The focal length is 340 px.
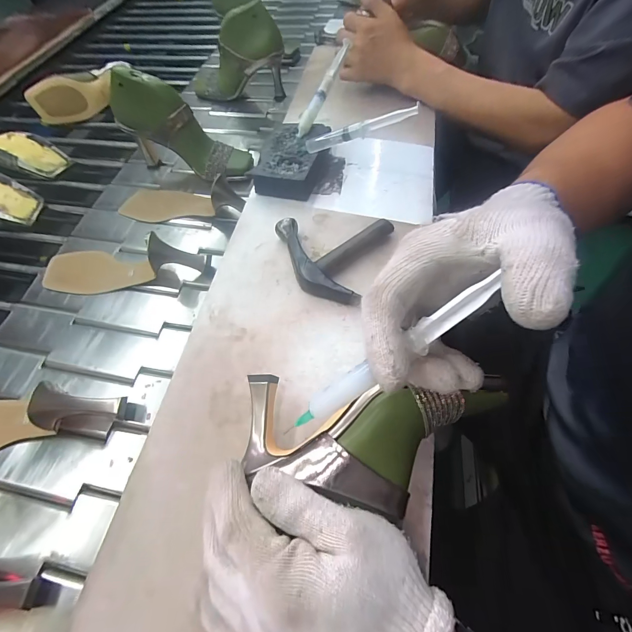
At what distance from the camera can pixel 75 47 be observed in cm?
92.0

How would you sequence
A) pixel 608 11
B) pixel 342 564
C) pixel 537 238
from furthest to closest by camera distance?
pixel 608 11 → pixel 342 564 → pixel 537 238

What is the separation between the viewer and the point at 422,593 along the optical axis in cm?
19.1

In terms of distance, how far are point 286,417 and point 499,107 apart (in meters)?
0.563

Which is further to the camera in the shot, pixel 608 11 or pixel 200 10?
pixel 200 10

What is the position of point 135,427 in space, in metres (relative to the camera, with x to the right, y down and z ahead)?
(-0.196, 0.121, 0.365)

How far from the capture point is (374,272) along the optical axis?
1.286ft

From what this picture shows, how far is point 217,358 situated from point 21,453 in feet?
0.776

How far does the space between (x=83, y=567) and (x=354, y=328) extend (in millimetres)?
328

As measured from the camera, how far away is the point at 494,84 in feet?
1.697

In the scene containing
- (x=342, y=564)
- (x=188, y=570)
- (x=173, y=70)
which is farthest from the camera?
(x=173, y=70)

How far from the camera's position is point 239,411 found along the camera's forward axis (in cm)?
31.2

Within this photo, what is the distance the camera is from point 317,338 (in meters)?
0.348

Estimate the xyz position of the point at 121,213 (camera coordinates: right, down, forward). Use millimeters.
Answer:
(-318, -168, 550)

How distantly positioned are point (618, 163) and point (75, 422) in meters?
0.582

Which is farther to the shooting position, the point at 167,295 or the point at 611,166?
the point at 167,295

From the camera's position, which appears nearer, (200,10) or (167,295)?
(167,295)

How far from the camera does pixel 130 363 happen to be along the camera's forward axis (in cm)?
40.9

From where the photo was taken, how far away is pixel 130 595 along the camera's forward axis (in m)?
0.246

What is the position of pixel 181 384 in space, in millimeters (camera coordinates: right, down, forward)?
(-129, 66, 324)

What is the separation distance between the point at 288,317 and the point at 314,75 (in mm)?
583

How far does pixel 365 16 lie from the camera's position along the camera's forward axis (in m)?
0.529

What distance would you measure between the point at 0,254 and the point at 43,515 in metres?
0.788
